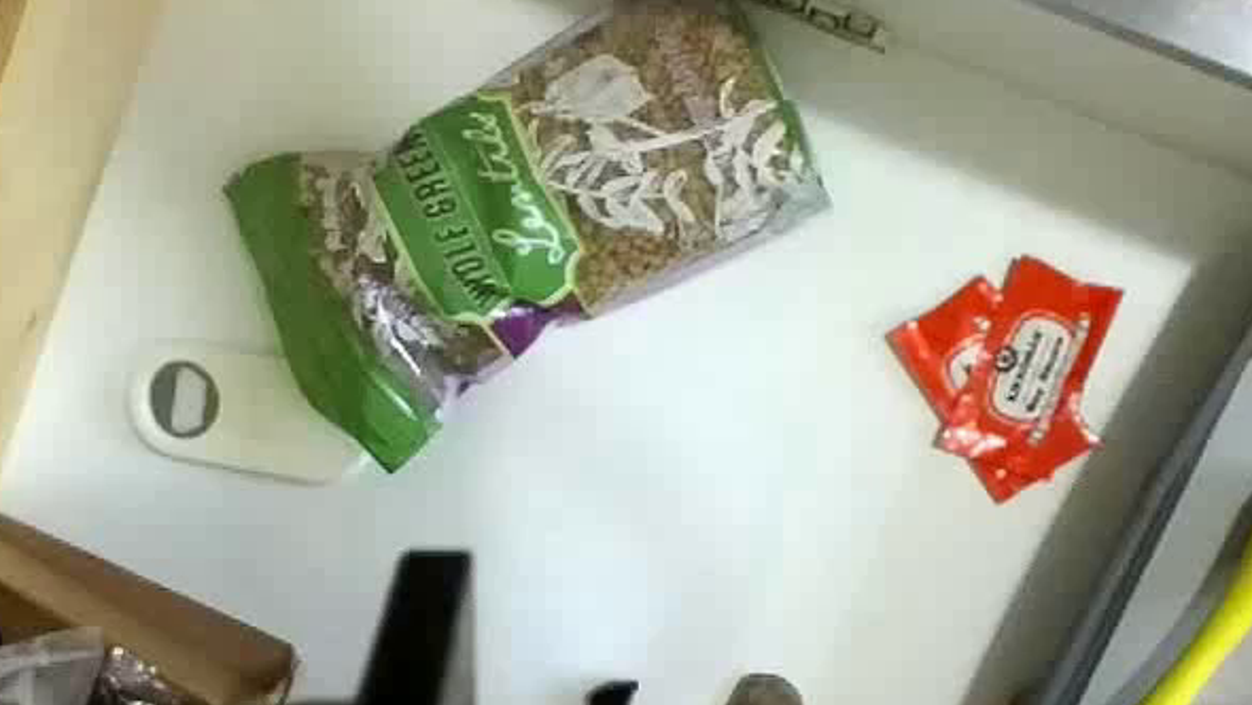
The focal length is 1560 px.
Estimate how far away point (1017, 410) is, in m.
0.588
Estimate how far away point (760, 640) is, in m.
0.618
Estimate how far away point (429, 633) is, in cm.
13.7
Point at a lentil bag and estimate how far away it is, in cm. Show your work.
Position in the image: (612, 166)
Edges: (281, 338), (780, 88)
Apparent span = √((780 − 281)² + (338 − 88)²) = 558 px
True span ≈ 20.6 cm
Depth = focal length × true span ÷ apparent span = 1560 × 20.6 ÷ 558 = 57.6 cm
